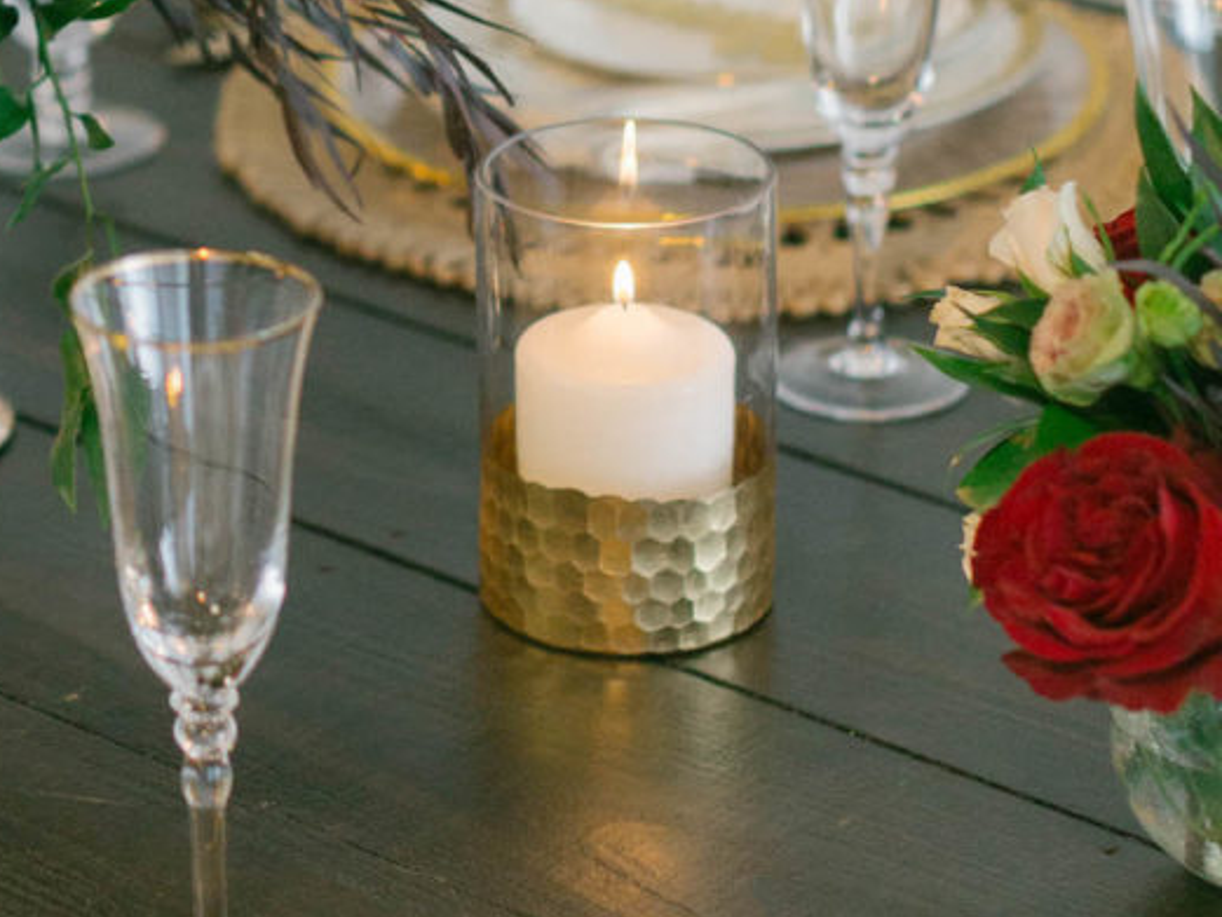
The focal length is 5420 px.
From the image, the width of the glass candle holder near column 627, row 383 is estimated at 0.09 m.
Measured from the camera, the farther of the glass candle holder near column 627, row 383 and the woven gold placemat near column 803, row 245 is the woven gold placemat.
Judging true size, the larger of the woven gold placemat near column 803, row 245 and the glass candle holder near column 627, row 383 is the woven gold placemat.
The segment joining the woven gold placemat near column 803, row 245 and the glass candle holder near column 627, row 383 has a length of 0.31 m.
